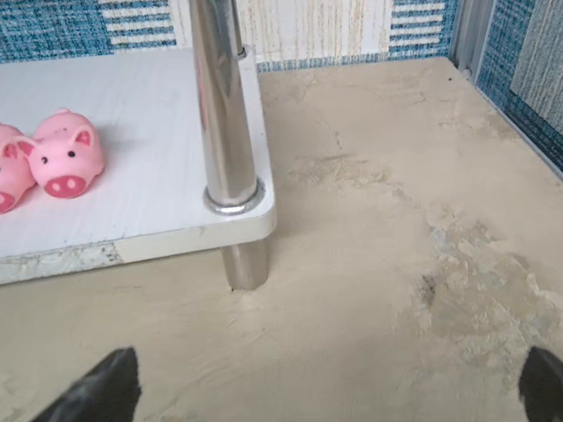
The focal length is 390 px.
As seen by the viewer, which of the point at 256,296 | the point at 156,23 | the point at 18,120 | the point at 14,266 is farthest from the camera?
the point at 156,23

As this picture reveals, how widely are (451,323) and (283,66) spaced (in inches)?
13.94

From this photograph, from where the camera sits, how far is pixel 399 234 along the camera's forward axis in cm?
26.7

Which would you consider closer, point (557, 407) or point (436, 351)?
point (557, 407)

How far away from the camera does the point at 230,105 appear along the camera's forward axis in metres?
0.164

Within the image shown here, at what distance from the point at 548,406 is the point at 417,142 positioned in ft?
0.897

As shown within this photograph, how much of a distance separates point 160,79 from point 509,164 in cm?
28.5

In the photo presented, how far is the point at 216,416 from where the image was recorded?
0.677ft

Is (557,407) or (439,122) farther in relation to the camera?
(439,122)

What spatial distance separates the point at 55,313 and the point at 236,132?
6.16 inches

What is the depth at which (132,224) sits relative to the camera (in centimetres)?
20.2

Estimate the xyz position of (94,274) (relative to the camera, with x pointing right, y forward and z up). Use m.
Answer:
(-0.112, 0.267, -0.034)

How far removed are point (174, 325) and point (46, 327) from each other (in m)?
0.070

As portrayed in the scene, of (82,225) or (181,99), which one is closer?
(82,225)

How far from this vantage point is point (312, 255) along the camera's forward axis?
261 mm

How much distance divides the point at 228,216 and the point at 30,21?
1.232 feet

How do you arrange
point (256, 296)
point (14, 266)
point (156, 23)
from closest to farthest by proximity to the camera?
point (14, 266), point (256, 296), point (156, 23)

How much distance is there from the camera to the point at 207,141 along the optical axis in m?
0.179

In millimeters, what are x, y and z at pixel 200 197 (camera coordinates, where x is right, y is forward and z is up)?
(-40, 210, 8)

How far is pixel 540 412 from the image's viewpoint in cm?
8.8

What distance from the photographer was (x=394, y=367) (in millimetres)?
211

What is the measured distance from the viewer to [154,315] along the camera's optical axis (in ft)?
0.802

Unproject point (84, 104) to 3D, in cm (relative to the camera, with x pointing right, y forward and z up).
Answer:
(-13.1, 28.0, 6.9)
